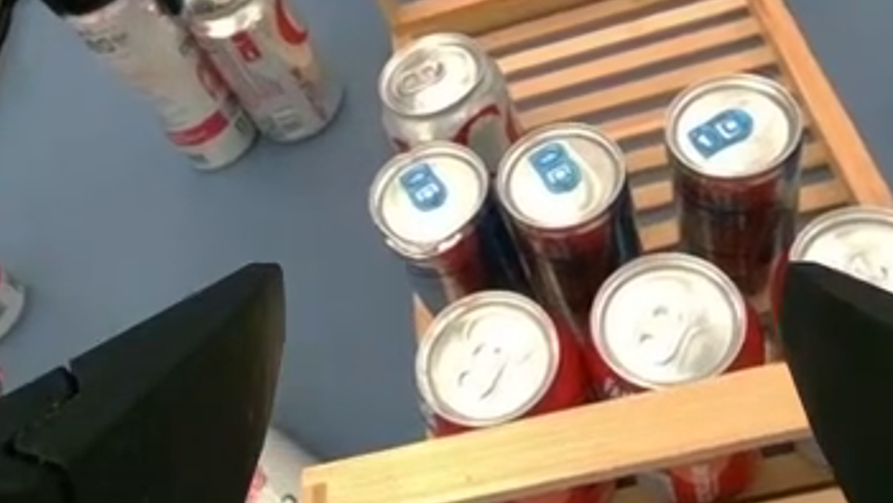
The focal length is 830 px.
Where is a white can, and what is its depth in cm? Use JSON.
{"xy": [131, 31], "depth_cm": 52.3}
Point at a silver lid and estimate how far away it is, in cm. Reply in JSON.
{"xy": [669, 305], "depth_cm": 29.7}
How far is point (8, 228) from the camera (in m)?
0.620
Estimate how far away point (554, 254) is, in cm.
32.7
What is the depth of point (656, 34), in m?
0.571
